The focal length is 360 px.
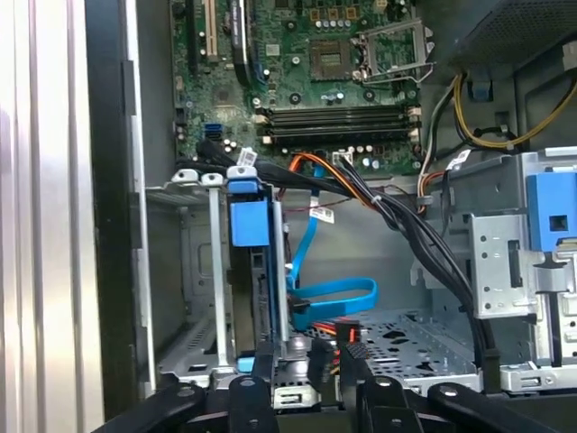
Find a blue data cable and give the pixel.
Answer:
(335, 309)

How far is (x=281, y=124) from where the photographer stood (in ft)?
1.16

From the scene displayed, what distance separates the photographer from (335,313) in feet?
0.62

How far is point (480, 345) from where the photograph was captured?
21.7cm

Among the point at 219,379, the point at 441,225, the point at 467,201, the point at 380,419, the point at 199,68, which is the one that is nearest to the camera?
the point at 380,419

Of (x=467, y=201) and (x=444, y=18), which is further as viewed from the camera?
(x=444, y=18)

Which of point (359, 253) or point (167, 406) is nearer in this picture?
point (167, 406)

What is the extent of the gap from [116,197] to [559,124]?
353mm

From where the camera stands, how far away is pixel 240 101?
360 millimetres

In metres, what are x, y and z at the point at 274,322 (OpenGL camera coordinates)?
(-0.008, -0.064, -0.228)

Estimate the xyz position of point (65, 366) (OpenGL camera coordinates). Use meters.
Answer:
(-0.232, -0.152, -0.370)

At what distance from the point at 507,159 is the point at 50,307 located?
17.14 inches

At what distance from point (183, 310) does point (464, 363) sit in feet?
0.82

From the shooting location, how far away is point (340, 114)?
1.163ft

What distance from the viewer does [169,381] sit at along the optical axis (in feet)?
0.69

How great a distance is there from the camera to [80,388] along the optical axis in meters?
0.37

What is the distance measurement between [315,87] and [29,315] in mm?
380

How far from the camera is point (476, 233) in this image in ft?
0.70
